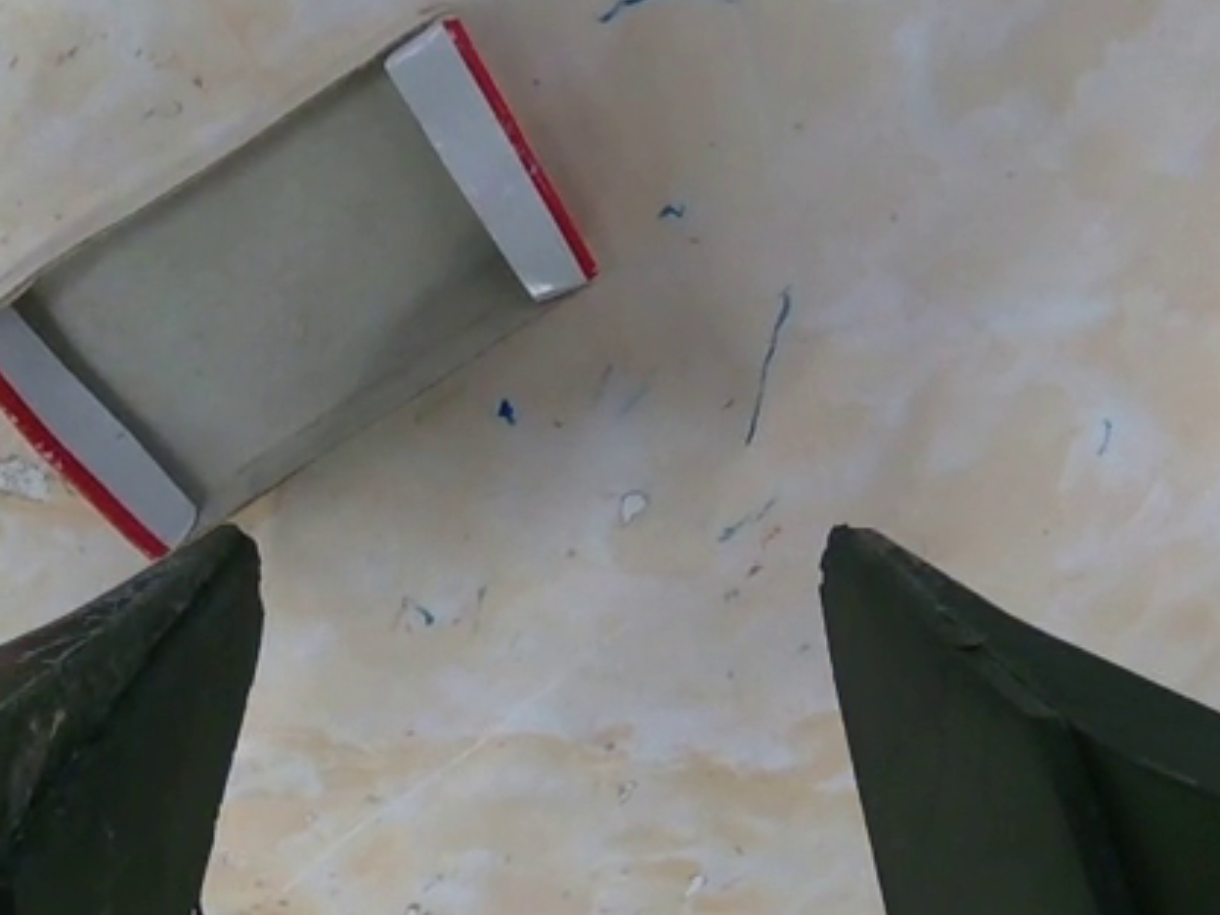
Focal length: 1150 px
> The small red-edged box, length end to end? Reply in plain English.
Around 7.1 cm, longest side.
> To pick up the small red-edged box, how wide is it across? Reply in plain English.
I'd say 3.9 cm.
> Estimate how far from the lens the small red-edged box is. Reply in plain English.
Roughly 14.5 cm from the viewpoint.
